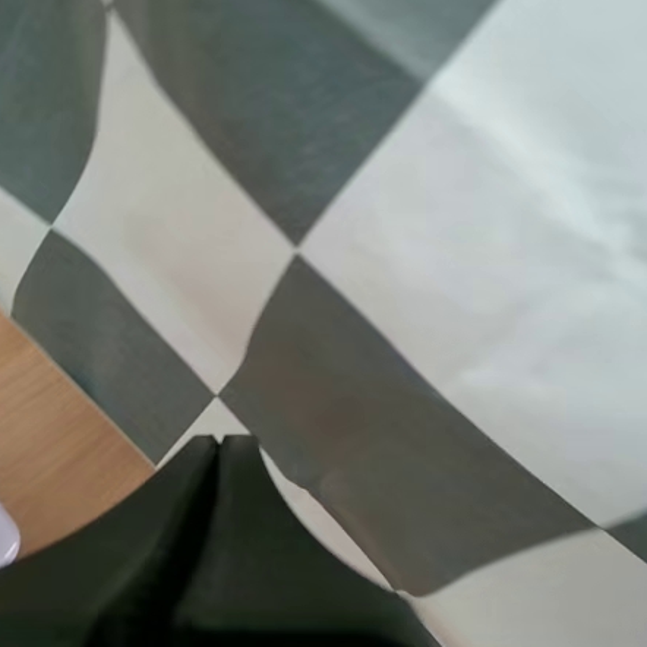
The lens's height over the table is 358 mm.
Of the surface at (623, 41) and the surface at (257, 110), the surface at (257, 110) is lower.
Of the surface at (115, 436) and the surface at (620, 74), the surface at (620, 74) is higher.
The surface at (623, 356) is 290 mm above the table.
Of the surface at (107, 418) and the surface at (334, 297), the surface at (334, 297) is higher.
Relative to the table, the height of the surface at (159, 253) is 141 mm.
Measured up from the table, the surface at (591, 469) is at 252 mm.
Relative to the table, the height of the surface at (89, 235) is 107 mm.
